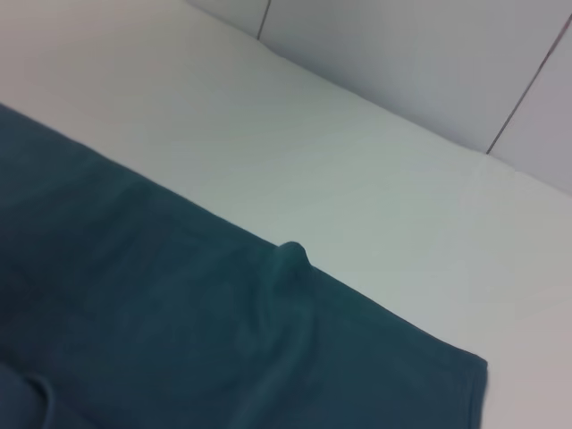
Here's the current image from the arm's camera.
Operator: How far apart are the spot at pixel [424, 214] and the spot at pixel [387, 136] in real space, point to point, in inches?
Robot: They're about 8.2 inches apart.
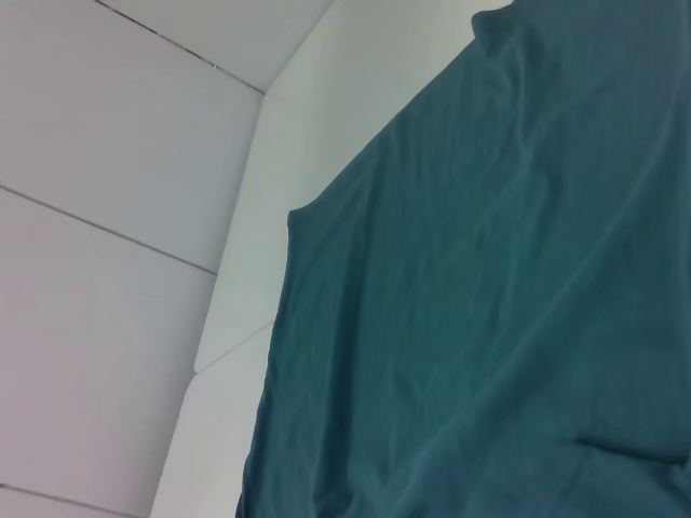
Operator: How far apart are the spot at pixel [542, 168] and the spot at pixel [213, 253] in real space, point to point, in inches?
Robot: They're about 31.5 inches apart.
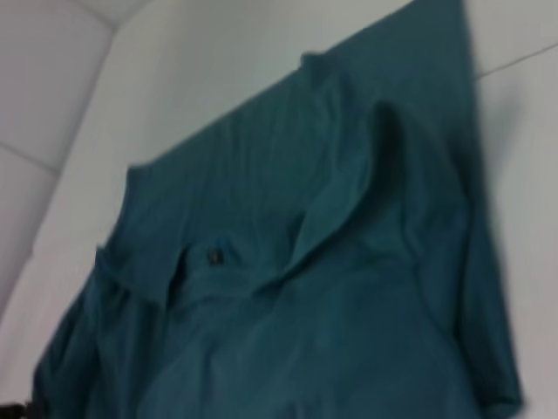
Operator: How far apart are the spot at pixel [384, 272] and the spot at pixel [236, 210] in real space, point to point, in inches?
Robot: They're about 8.7 inches apart.
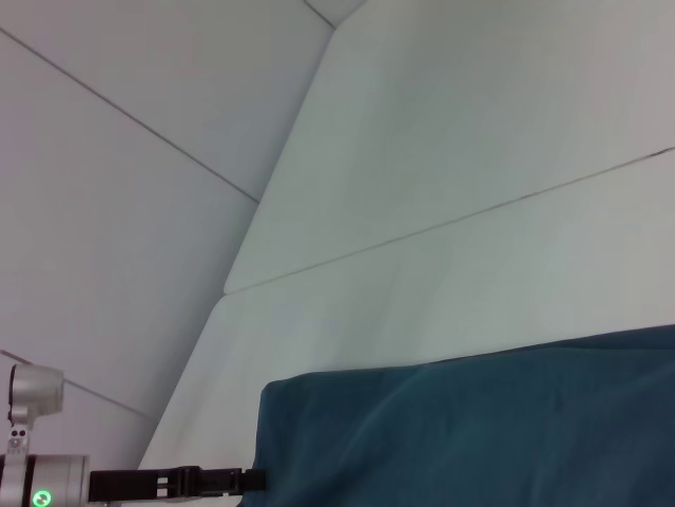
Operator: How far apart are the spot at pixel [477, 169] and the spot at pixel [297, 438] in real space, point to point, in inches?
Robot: They're about 12.0 inches apart.
